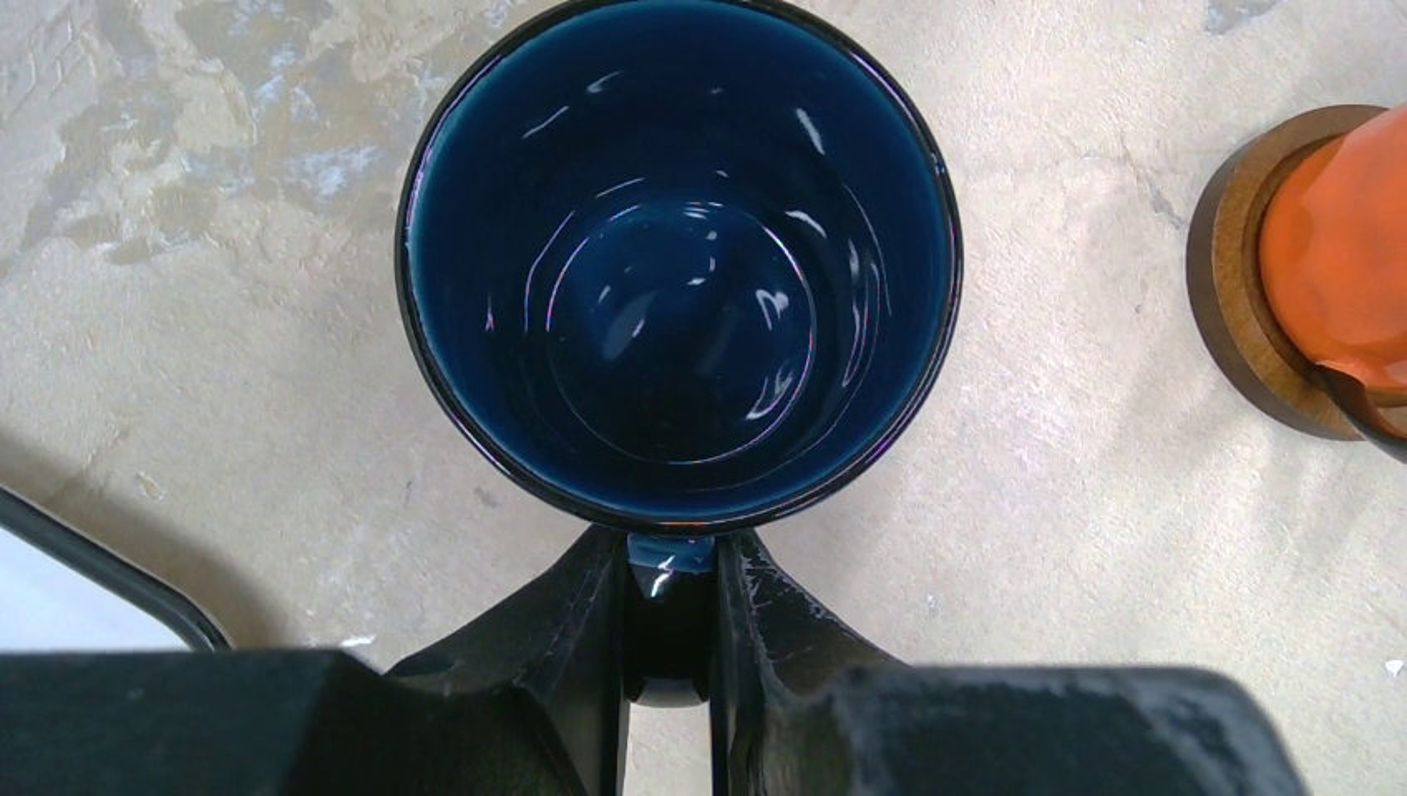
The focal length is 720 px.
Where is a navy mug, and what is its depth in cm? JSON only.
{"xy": [681, 244], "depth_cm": 16.2}
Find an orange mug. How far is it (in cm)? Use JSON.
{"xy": [1336, 214], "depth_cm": 19.8}
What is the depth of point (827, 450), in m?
0.124
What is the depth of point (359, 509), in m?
0.204
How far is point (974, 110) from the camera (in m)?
0.231
